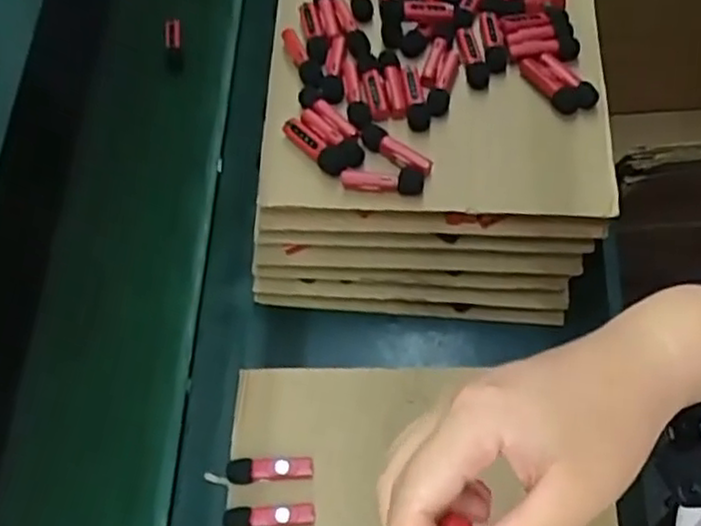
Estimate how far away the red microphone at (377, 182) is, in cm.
58.5
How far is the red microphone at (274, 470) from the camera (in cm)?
55.8
